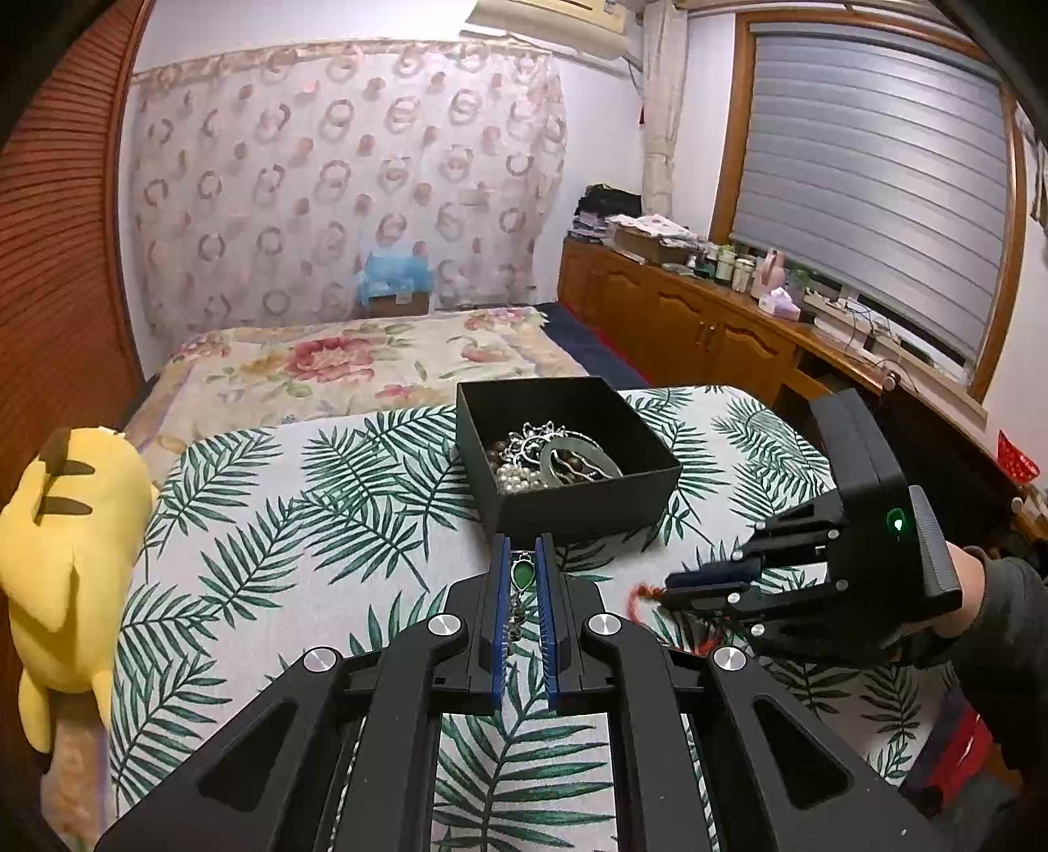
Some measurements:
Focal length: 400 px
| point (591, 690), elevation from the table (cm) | 12.9 |
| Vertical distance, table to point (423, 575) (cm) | 0.0 |
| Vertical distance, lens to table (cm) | 20.5 |
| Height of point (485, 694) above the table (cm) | 12.7 |
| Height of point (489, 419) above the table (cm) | 2.8 |
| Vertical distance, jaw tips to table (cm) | 10.0 |
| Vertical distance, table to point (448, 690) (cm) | 12.7 |
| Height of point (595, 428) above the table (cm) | 1.8 |
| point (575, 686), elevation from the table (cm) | 12.9 |
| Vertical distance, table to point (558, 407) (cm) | 3.3 |
